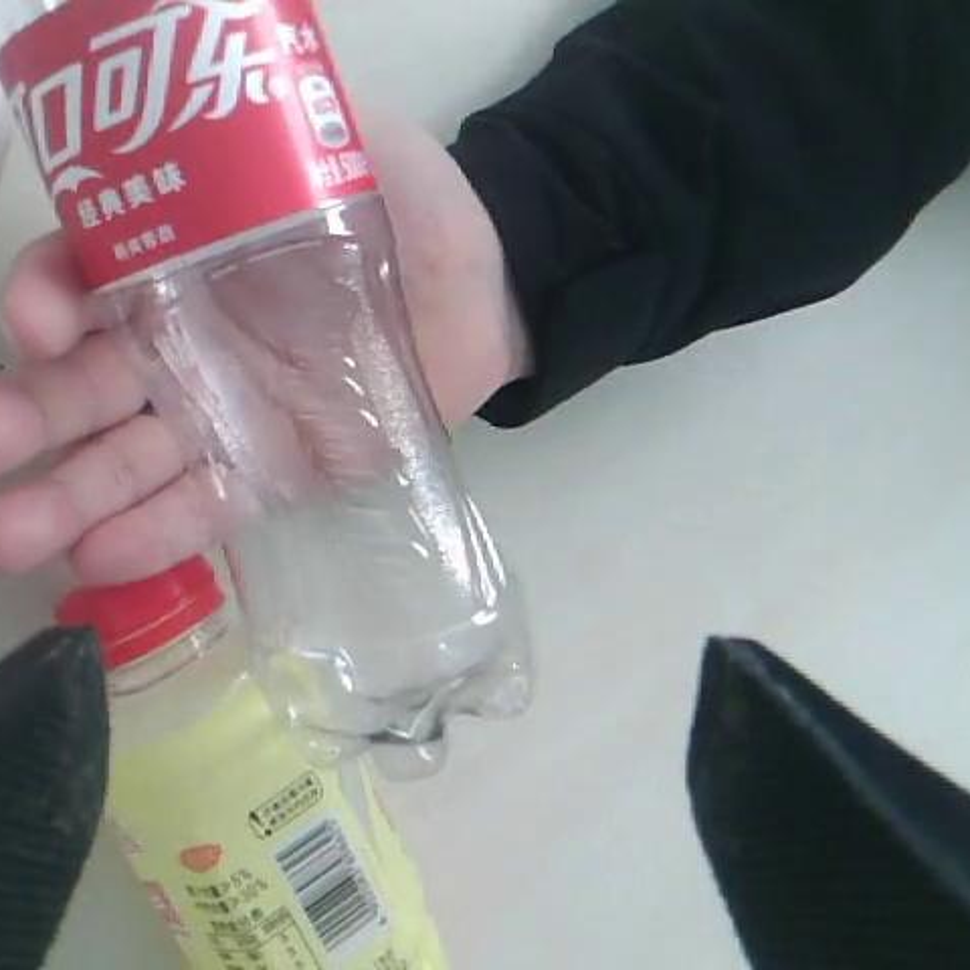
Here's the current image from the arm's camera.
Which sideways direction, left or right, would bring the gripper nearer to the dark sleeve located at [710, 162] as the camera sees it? Right.
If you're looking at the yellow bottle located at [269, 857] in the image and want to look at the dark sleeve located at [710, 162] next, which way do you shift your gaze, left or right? Right.
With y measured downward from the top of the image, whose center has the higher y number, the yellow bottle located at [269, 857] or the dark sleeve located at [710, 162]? The yellow bottle.
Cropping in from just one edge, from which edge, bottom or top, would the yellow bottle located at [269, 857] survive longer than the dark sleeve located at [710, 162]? Top.
